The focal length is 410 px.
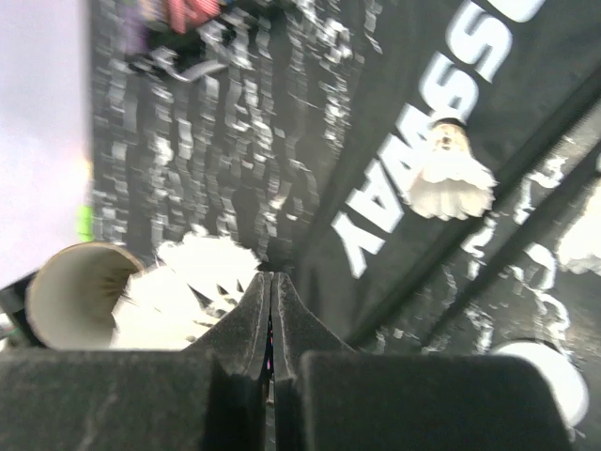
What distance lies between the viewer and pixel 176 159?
568mm

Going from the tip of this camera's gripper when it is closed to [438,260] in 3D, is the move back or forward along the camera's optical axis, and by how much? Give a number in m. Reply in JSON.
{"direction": "forward", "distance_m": 0.203}

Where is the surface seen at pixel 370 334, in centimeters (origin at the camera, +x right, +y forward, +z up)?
(6.6, 39.1, -10.5)

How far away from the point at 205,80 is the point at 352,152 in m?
0.248

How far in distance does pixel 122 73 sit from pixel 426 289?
1.885 feet

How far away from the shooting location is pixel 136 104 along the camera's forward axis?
62.2 centimetres

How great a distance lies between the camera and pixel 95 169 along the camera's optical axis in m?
0.712

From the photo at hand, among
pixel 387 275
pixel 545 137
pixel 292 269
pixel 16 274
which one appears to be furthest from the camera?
pixel 16 274

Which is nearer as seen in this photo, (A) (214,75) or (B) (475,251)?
(B) (475,251)

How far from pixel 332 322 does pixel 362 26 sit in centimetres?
28.5

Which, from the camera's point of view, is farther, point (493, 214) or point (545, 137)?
point (493, 214)

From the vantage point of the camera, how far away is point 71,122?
2.492 ft

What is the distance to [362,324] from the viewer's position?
15.10 inches

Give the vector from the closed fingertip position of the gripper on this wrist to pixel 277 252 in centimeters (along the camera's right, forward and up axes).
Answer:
(-1.7, 31.6, -0.9)

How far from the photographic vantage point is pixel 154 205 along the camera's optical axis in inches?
23.83

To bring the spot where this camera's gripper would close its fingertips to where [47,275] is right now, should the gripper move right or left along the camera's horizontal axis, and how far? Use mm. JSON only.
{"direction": "left", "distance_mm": 134}

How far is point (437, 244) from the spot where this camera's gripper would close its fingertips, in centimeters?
23.6

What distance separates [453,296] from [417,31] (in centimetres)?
22.9

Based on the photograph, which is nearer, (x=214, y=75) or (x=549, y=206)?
(x=549, y=206)

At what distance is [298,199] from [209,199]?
145 mm

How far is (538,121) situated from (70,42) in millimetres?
809

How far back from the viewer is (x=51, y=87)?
0.726m

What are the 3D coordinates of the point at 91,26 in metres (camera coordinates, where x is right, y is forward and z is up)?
(-0.371, 0.696, 0.352)

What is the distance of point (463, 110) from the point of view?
33.6 centimetres

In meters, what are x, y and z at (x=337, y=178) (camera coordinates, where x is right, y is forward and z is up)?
(0.036, 0.402, 0.046)

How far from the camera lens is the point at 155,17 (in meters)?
0.526

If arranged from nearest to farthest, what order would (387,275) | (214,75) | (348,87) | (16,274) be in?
(387,275), (348,87), (214,75), (16,274)
